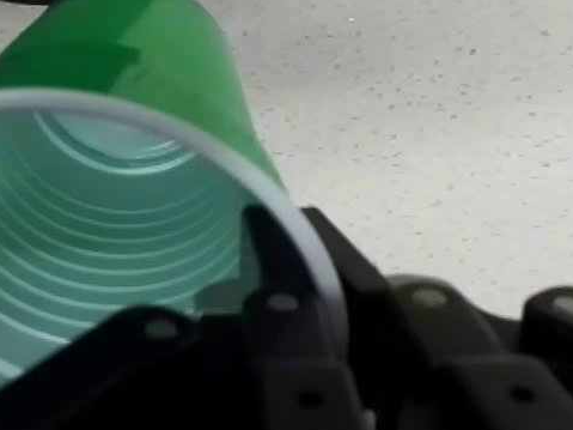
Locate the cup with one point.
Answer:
(186,67)

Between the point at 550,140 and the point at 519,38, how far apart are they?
0.06 m

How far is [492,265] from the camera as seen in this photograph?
505 mm

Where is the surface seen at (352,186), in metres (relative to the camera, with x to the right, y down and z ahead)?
(0.032, -0.015, 0.463)

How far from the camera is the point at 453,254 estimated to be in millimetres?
499

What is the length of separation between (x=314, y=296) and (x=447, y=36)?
29.4 centimetres

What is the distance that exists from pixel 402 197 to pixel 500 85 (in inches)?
3.09

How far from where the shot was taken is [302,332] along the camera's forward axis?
11.8 centimetres

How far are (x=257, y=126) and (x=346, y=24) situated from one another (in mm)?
69

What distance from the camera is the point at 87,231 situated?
0.23 metres

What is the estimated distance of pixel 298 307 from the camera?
125 mm

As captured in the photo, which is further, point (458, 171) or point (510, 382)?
point (458, 171)

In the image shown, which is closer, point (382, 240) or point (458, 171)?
point (458, 171)

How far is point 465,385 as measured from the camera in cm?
10.3

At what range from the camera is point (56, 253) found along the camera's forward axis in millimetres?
215

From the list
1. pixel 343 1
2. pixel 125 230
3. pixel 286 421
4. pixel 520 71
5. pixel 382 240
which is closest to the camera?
pixel 286 421

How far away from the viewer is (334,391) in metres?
0.10

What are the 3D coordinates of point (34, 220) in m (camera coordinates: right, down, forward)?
(-0.064, 0.002, 0.217)
